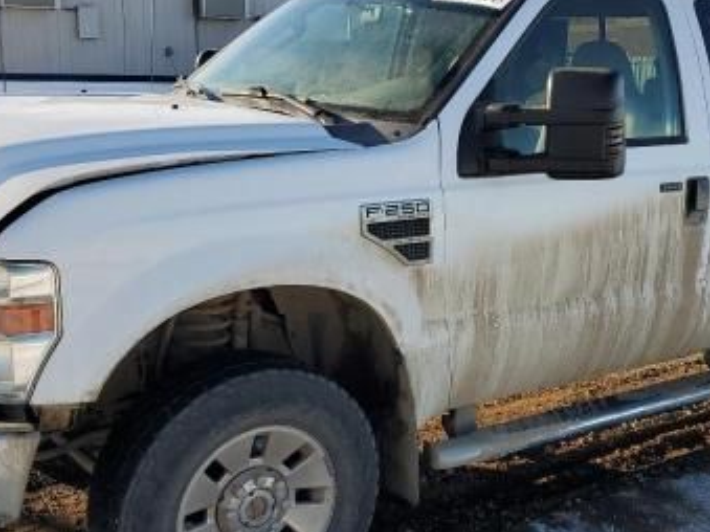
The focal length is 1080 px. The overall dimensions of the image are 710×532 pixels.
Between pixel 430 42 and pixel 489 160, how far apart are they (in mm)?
590

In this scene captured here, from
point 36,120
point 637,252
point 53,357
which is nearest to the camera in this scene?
point 53,357

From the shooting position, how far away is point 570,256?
12.6ft

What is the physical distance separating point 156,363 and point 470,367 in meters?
1.06

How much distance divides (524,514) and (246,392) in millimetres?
1612

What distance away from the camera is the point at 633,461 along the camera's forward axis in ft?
15.9

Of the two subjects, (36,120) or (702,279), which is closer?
(36,120)

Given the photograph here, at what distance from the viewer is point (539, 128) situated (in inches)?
145

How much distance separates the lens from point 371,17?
167 inches

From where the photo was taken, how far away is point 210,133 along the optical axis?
3313mm

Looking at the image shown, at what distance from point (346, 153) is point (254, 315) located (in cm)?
64

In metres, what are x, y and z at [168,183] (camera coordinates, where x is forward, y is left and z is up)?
(2.99, 0.50, 0.22)

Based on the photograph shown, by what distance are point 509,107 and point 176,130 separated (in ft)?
3.49

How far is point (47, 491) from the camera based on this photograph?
4.55 metres

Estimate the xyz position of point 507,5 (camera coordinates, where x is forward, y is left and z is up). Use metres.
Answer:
(3.87, -0.55, 0.93)

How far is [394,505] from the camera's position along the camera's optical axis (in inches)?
171

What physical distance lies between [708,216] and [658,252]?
0.31 m

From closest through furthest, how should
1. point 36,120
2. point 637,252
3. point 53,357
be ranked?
point 53,357 → point 36,120 → point 637,252

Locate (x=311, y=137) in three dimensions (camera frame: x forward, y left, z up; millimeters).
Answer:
(3401, 134, 400)

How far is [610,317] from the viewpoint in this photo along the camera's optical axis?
4.04m

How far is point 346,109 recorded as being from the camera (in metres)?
3.78

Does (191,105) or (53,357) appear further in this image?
(191,105)

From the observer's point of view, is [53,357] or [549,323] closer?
[53,357]
